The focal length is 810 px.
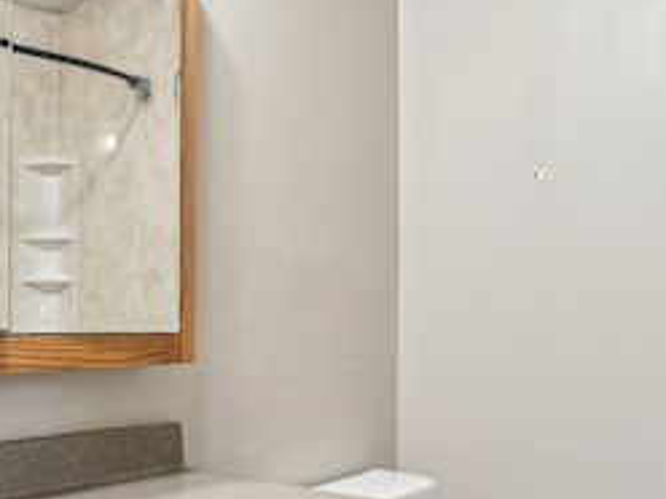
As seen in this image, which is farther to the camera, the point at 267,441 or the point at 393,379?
the point at 393,379

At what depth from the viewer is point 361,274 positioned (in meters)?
2.19

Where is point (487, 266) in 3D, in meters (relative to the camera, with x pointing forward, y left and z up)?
(2.24, -0.38, -0.06)

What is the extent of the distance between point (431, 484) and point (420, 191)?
2.60 ft

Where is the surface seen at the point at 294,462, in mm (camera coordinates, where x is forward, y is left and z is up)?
(1893, 94, -506)

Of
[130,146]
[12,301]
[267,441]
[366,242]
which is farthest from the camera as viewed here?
[366,242]

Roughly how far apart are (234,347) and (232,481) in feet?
1.19

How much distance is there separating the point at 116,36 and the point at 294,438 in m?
0.99

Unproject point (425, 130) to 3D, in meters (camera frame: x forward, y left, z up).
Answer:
(2.36, -0.23, 0.31)

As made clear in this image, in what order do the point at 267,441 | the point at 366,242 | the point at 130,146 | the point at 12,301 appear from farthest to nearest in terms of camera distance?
the point at 366,242 → the point at 267,441 → the point at 130,146 → the point at 12,301

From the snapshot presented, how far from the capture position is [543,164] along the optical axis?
219 cm

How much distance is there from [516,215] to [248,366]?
830 millimetres

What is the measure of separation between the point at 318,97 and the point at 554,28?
1.96 ft

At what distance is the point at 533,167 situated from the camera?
7.22ft

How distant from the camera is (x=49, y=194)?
1.32 meters

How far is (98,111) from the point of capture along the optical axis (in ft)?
4.68

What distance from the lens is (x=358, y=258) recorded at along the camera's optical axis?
2180mm

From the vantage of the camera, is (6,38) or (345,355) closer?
(6,38)

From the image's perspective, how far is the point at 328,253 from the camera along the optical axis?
6.76ft

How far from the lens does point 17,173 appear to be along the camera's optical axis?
1263mm

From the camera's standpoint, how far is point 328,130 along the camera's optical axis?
2088mm

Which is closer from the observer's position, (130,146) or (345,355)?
(130,146)

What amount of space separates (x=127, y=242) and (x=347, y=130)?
87cm
